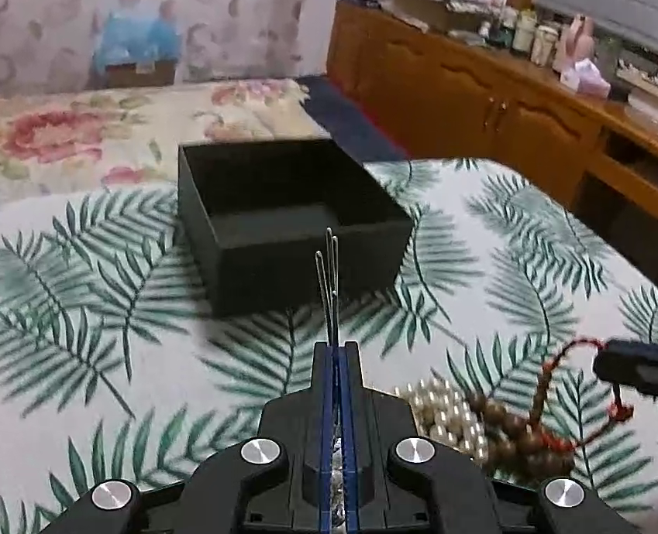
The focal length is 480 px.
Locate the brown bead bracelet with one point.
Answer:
(523, 428)

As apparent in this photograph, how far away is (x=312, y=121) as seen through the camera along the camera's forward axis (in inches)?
51.16

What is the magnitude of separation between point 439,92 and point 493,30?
392 mm

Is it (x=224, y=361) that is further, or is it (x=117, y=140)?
(x=117, y=140)

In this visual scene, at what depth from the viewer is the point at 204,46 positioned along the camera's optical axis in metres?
1.952

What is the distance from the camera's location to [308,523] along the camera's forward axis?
0.226 feet

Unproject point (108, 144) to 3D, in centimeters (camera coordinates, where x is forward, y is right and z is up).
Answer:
(102.0, -52.6, 28.5)

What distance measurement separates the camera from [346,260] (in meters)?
0.291

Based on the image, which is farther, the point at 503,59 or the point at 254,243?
the point at 503,59

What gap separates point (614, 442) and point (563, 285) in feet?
0.520

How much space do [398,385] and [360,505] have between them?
0.198 meters

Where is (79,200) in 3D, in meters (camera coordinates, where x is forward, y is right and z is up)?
(0.341, -0.199, 0.051)

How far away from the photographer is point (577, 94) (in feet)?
4.128

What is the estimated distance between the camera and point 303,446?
0.087 metres

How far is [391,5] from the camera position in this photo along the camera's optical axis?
1.829m

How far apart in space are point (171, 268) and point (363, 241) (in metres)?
0.130

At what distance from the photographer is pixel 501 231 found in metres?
0.423

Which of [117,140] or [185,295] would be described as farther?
[117,140]
